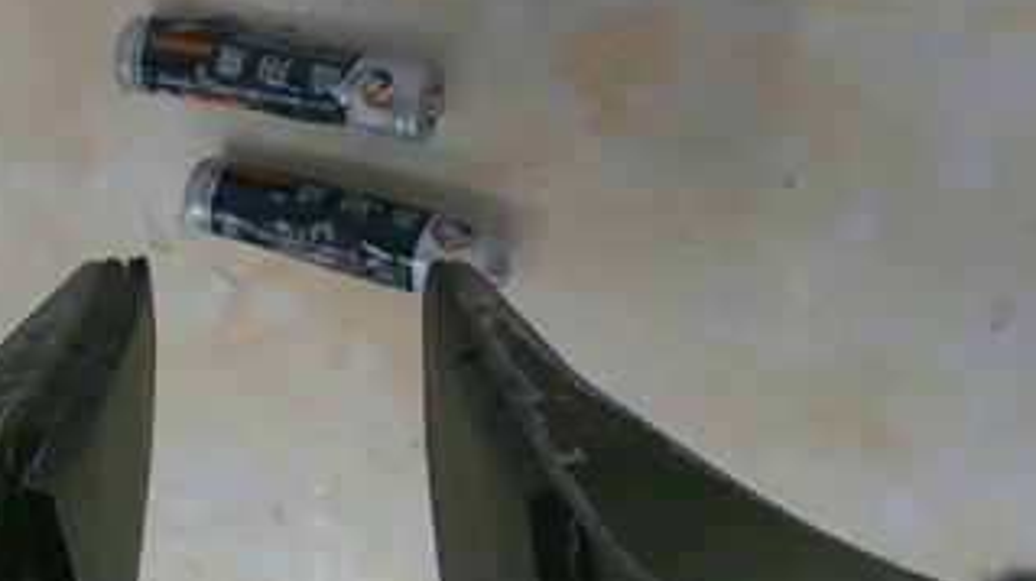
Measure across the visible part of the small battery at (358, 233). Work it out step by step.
Actual span ≈ 4.3 cm
Opposite edges: (190, 185), (505, 276)
Span in pixels = √((505 - 190)² + (276 - 185)²) = 328 px
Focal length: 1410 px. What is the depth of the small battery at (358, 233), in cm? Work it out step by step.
Distance from the camera = focal length · actual span / span in pixels = 1410 · 4.3 / 328 = 18.5 cm
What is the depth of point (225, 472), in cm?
21.1
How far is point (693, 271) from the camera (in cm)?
16.7
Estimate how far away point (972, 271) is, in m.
0.15
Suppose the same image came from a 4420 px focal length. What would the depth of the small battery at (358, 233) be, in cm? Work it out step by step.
Distance from the camera = focal length · actual span / span in pixels = 4420 · 4.3 / 328 = 57.9 cm
